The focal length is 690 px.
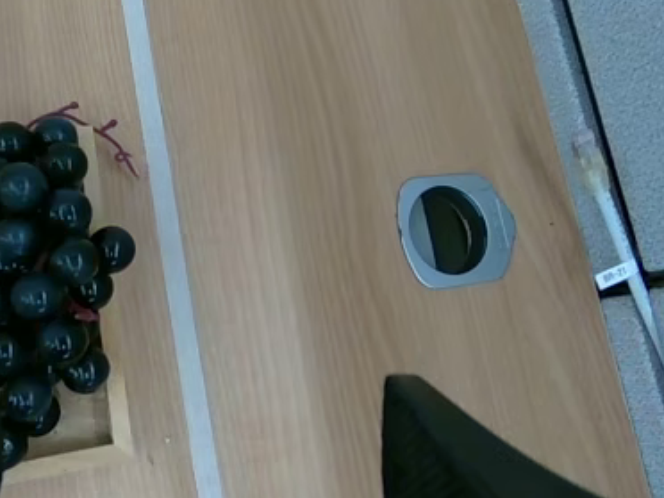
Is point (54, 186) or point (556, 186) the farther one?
point (556, 186)

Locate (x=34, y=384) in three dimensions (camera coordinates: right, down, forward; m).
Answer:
(-0.123, 0.056, 0.279)

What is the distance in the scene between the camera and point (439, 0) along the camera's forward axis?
0.467 meters

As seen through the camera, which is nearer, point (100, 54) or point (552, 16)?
point (100, 54)

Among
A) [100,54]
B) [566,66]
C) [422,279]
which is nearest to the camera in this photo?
[100,54]

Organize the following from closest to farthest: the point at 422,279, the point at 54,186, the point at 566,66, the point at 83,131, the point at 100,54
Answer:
the point at 54,186 < the point at 83,131 < the point at 100,54 < the point at 422,279 < the point at 566,66

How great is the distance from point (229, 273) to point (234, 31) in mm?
146

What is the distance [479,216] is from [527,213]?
3.7 cm

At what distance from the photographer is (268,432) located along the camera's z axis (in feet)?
1.191

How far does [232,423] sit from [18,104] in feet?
0.653

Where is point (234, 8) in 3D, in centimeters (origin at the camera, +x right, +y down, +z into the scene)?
(-5.8, -14.5, 40.4)

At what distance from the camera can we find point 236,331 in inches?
14.45

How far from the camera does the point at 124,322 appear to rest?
1.128 ft

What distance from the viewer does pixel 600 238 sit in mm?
460

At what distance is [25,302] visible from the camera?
275 mm

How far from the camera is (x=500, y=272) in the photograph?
1.449 feet

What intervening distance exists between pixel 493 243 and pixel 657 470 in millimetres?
171

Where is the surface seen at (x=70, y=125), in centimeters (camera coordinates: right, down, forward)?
(-12.3, -5.8, 31.3)

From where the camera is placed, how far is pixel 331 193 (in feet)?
1.329

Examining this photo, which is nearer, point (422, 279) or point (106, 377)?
point (106, 377)

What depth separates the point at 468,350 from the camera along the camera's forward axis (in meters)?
0.422

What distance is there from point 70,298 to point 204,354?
0.292ft
